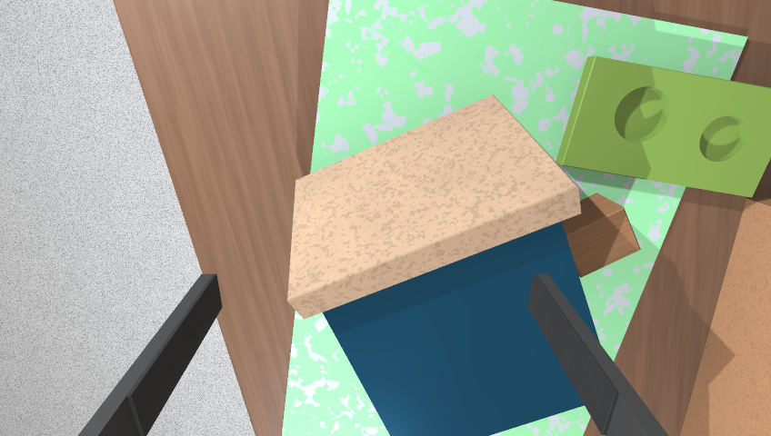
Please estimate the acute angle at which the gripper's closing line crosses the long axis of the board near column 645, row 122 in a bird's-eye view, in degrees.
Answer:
9°.
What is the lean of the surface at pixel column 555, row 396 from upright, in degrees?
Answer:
90°.
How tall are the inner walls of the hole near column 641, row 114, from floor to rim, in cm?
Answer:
0.6 cm.
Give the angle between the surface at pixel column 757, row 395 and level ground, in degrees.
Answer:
90°.
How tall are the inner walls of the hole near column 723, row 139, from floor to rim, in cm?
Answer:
0.5 cm.
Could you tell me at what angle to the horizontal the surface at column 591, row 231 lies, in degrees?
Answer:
1°.
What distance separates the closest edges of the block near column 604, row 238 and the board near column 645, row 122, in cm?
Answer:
1.4 cm.
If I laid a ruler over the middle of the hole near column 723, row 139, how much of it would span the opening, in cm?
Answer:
2.5 cm.
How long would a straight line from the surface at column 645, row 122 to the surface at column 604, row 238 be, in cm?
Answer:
7.2 cm.
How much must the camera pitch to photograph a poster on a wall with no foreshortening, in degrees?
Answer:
71°.
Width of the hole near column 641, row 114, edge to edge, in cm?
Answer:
3.0 cm.
